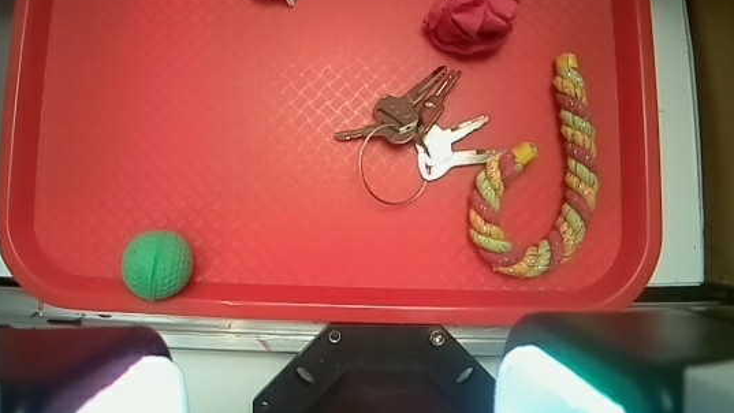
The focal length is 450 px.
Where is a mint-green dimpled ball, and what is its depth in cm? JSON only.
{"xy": [157, 264], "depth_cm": 23.8}
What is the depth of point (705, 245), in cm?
27.4
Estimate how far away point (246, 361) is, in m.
0.266
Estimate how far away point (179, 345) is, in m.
0.265
